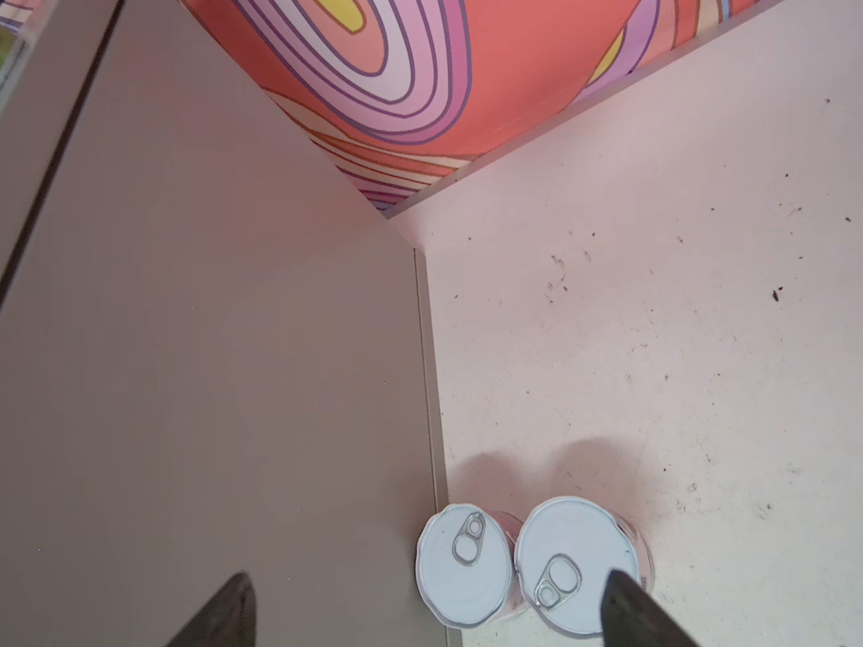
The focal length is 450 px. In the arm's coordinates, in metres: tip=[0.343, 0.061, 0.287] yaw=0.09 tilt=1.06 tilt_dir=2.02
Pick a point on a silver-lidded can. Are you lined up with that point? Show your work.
Silver-lidded can: pixel (576, 541)
Spot straight below the gripper: (630, 595)
Error right in the picture ≈ -0.016 m
Error up in the picture ≈ 0.029 m
Picture right, in the arm's axes = (cos(yaw), sin(yaw)) = (cos(0.09), sin(0.09)) = (0.996, 0.090)
Picture up, in the arm's axes = (-sin(yaw), cos(yaw)) = (-0.090, 0.996)
Move = error right × picture right + error up × picture up = -0.016 × (0.996, 0.090) + 0.029 × (-0.090, 0.996) = (-0.019, 0.027) m
Goal = tip + move = (0.343, 0.061) + (-0.019, 0.027) = (0.324, 0.088) m
Length of the move = √((-0.019)² + 0.027²) = 0.033 m
Lined up (within 0.02 m)? 0.033 ≥ 0.02, so no
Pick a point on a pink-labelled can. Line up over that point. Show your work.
Pink-labelled can: pixel (466, 574)
Spot straight below the gripper: (630, 595)
Error right in the picture ≈ -0.093 m
Error up in the picture ≈ 0.013 m
Picture right, in the arm's axes = (cos(yaw), sin(yaw)) = (cos(0.09), sin(0.09)) = (0.996, 0.090)
Picture up, in the arm's axes = (-sin(yaw), cos(yaw)) = (-0.090, 0.996)
Move = error right × picture right + error up × picture up = -0.093 × (0.996, 0.090) + 0.013 × (-0.090, 0.996) = (-0.094, 0.005) m
Goal = tip + move = (0.343, 0.061) + (-0.094, 0.005) = (0.249, 0.066) m
Length of the move = √((-0.094)² + 0.005²) = 0.094 m
Lined up already (within 0.02 m)? 0.094 ≥ 0.02, so no
